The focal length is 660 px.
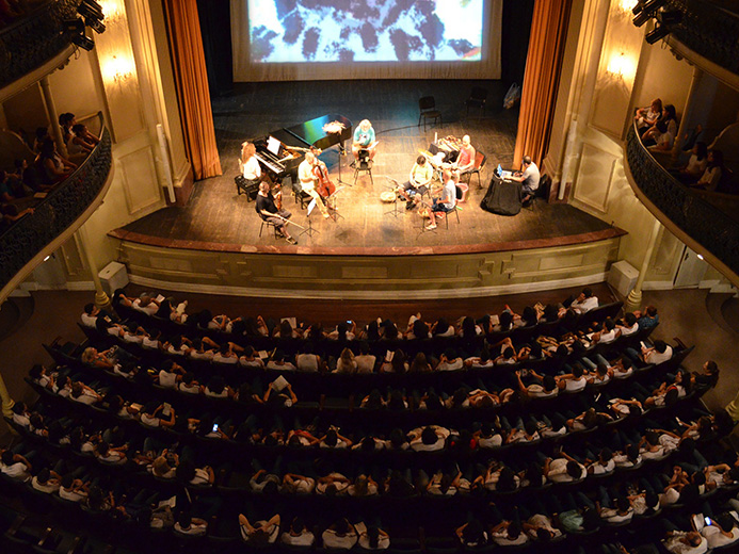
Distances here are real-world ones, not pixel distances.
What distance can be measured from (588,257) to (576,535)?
5.38 metres

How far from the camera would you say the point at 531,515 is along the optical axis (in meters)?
7.75

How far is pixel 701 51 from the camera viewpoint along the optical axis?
7.69 metres

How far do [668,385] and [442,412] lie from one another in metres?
3.13

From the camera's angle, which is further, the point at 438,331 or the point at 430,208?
the point at 430,208

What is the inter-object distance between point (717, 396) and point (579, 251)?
3071 mm

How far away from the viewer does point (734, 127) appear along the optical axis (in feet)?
31.2

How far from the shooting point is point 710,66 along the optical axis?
24.7ft

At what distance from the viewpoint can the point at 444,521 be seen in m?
8.06

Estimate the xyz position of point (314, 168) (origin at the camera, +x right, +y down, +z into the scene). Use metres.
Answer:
(-0.95, -1.86, 11.41)

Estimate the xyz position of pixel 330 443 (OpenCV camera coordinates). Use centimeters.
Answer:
(-47, 198, 789)

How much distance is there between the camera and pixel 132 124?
11.2m

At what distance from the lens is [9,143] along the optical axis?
9871mm

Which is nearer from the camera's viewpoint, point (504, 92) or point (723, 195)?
point (723, 195)

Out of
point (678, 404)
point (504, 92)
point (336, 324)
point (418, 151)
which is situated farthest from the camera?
point (504, 92)

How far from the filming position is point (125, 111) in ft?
36.1

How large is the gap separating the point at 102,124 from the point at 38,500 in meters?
5.26

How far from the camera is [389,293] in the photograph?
37.1 ft

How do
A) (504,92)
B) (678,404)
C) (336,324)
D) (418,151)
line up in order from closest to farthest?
(678,404) → (336,324) → (418,151) → (504,92)

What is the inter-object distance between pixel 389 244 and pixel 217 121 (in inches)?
252

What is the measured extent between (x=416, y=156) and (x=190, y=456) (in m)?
7.94

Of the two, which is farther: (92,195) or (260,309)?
(260,309)

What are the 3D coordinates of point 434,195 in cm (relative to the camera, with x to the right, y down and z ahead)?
(122, -153, 1246)
